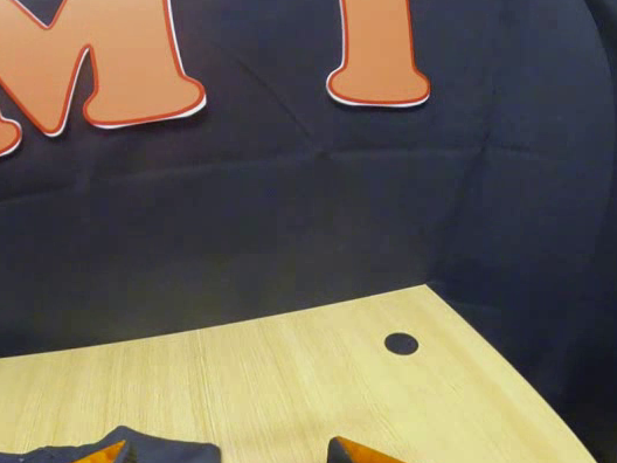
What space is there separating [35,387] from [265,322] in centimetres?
39.4

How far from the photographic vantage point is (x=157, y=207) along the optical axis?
454 mm

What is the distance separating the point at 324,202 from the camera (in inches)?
20.79

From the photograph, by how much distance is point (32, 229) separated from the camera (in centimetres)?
41.1

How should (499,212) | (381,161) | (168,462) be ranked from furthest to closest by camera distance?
(499,212)
(381,161)
(168,462)

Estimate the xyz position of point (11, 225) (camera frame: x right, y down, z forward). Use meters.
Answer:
(-0.399, -0.028, 0.396)

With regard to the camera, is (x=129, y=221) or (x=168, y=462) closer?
(x=168, y=462)

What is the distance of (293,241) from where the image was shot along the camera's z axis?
1.786ft

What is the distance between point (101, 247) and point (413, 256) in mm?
503

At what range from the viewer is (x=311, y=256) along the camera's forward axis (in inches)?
22.39

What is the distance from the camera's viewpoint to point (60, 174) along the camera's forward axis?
0.39 m

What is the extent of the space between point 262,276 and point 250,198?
0.14 meters

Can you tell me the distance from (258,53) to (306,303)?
1.434 feet

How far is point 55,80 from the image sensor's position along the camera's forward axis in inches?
13.18

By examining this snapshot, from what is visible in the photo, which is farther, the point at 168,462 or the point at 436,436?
the point at 436,436

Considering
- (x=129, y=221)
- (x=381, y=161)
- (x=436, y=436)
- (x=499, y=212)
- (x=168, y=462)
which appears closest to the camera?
(x=168, y=462)

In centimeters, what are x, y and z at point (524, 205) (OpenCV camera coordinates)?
(40.4, -7.2, 61.6)

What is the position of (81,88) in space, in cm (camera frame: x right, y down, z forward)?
(-24.6, -20.4, 35.1)

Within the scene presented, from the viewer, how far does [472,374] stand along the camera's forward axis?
488mm

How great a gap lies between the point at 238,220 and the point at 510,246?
0.51 metres

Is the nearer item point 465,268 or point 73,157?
point 73,157

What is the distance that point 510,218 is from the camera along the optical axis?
0.62 m

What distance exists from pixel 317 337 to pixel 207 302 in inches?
7.15
